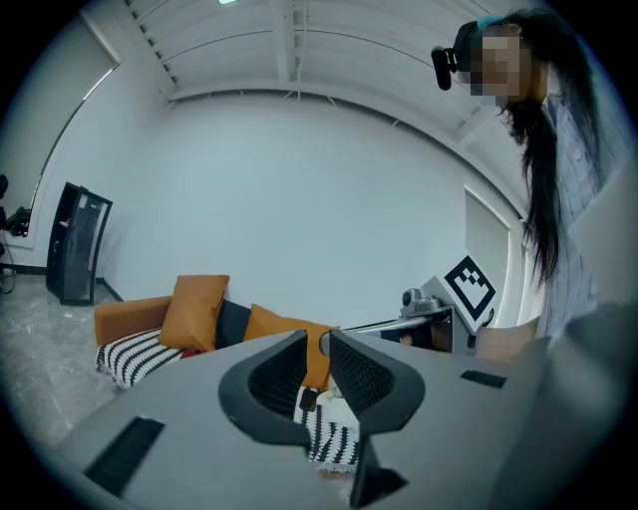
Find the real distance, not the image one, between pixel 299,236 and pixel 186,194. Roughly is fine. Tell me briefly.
The distance is about 108 cm.
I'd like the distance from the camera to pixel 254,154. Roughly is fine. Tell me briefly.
Pixel 254,154 sits about 108 cm away.
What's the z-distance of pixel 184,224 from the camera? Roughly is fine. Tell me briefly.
The camera is 97 cm from pixel 184,224.
